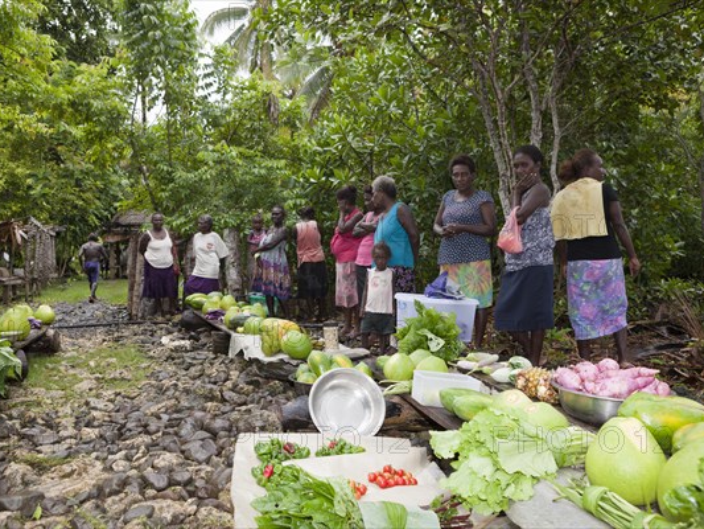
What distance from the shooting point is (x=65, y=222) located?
23.5m

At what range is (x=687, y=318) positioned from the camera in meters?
6.47

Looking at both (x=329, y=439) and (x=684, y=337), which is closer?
(x=329, y=439)

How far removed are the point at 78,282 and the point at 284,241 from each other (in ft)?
55.6

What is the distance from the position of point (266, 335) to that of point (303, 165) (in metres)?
5.42

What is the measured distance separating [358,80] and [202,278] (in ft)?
13.4

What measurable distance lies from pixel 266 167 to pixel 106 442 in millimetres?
7501

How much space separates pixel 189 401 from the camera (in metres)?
5.21

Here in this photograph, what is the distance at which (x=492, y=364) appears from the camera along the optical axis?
4181mm

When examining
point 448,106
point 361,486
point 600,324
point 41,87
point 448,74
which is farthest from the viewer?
point 41,87

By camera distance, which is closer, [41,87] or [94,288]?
[41,87]

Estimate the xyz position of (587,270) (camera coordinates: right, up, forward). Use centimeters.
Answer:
(186, -5, 461)

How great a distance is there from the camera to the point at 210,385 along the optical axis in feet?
18.6

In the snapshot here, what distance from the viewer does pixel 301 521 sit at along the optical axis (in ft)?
6.72

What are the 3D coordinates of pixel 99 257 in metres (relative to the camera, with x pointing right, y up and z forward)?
(-6.48, 0.19, 15.13)

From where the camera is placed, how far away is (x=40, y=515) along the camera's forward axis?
3.02m

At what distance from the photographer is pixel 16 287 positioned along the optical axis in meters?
16.8

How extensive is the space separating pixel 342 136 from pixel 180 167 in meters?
4.50

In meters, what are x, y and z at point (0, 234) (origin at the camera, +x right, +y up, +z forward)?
(-8.72, 0.74, 14.65)

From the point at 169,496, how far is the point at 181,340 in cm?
521

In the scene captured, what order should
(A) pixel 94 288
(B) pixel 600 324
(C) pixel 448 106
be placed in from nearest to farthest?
(B) pixel 600 324 → (C) pixel 448 106 → (A) pixel 94 288

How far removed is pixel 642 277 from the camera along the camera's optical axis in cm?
793

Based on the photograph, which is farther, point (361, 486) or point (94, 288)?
point (94, 288)
